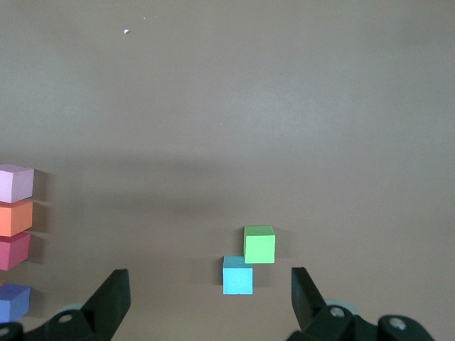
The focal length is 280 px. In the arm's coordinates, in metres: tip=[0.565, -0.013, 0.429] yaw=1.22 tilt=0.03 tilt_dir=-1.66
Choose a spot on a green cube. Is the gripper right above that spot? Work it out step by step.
Green cube: pixel (258, 237)
Spot straight below the gripper: (228, 174)
Gap right in the picture ≈ 0.060 m
Gap up in the picture ≈ -0.122 m
Picture right, in the arm's axes = (cos(yaw), sin(yaw)) = (cos(1.22), sin(1.22)) = (0.344, 0.939)
Picture up, in the arm's axes = (-sin(yaw), cos(yaw)) = (-0.939, 0.344)
Move = gap right × picture right + gap up × picture up = 0.060 × (0.344, 0.939) + (-0.122) × (-0.939, 0.344) = (0.135, 0.014) m
Target = tip + move = (0.565, -0.013) + (0.135, 0.014) = (0.700, 0.001) m
Length of the move = √(0.135² + 0.014²) = 0.136 m
Lined up (within 0.02 m)? 0.136 ≥ 0.02, so no
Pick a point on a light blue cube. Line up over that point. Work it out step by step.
Light blue cube: pixel (237, 273)
Spot straight below the gripper: (228, 174)
Gap right in the picture ≈ 0.017 m
Gap up in the picture ≈ -0.198 m
Picture right, in the arm's axes = (cos(yaw), sin(yaw)) = (cos(1.22), sin(1.22)) = (0.344, 0.939)
Picture up, in the arm's axes = (-sin(yaw), cos(yaw)) = (-0.939, 0.344)
Move = gap right × picture right + gap up × picture up = 0.017 × (0.344, 0.939) + (-0.198) × (-0.939, 0.344) = (0.192, -0.052) m
Target = tip + move = (0.565, -0.013) + (0.192, -0.052) = (0.757, -0.065) m
Length of the move = √(0.192² + (-0.052)²) = 0.199 m
Lined up already (within 0.02 m)? 0.199 ≥ 0.02, so no
